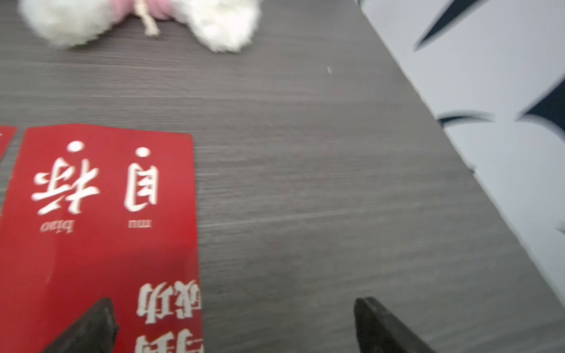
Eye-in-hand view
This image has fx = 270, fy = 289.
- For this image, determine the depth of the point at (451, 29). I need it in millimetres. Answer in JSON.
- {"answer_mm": 353}
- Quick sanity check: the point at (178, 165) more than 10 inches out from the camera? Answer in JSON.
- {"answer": false}
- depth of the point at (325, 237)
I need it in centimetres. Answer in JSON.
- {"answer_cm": 17.4}
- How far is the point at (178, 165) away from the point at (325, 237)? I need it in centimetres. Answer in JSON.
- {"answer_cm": 10.2}
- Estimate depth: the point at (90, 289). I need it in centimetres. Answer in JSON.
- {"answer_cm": 11.6}
